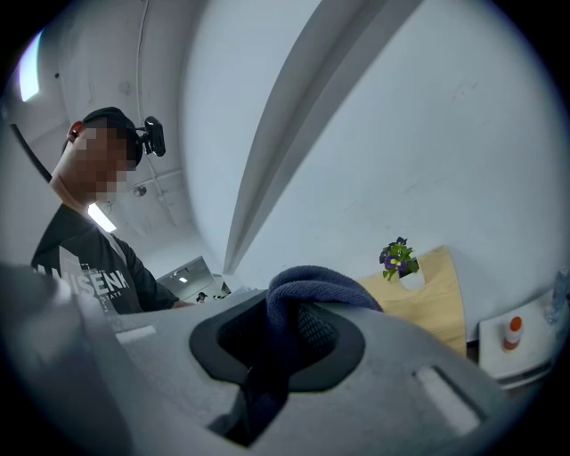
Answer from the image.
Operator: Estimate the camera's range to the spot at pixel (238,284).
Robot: 255.4 cm
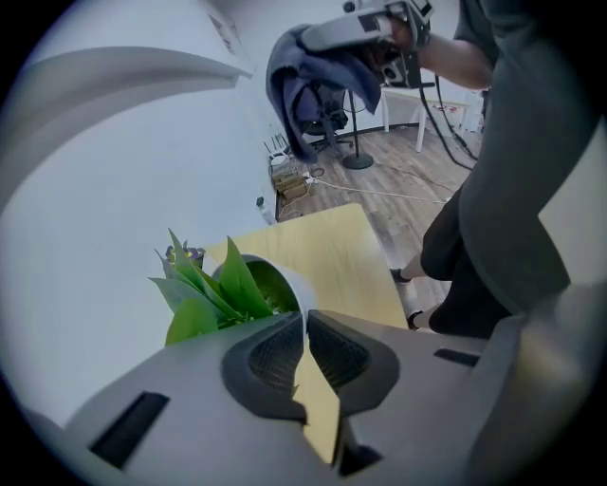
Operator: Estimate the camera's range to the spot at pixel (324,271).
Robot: 32.5 cm
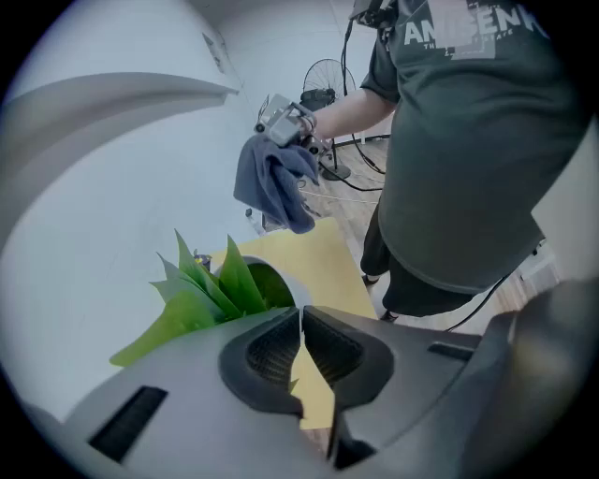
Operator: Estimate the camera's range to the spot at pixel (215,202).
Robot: 80.1 cm
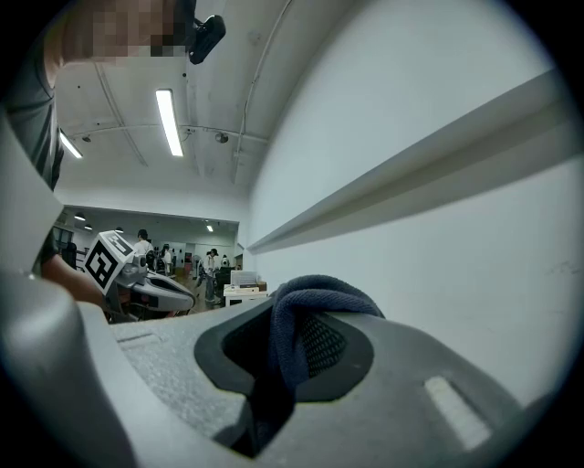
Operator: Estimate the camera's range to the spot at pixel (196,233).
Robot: 432.9 cm
